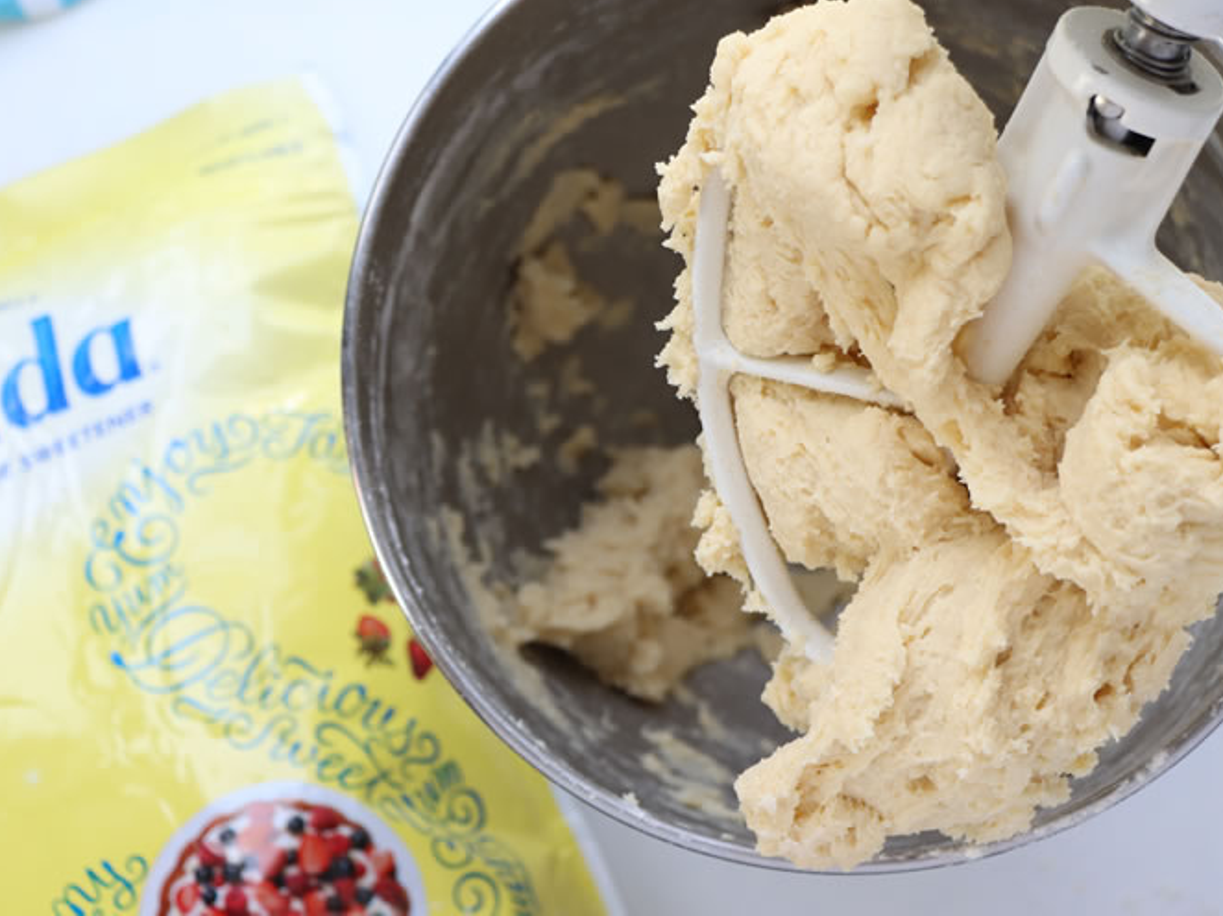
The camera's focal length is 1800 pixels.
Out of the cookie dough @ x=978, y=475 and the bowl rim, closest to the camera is the cookie dough.
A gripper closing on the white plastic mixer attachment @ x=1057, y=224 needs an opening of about 117 mm.
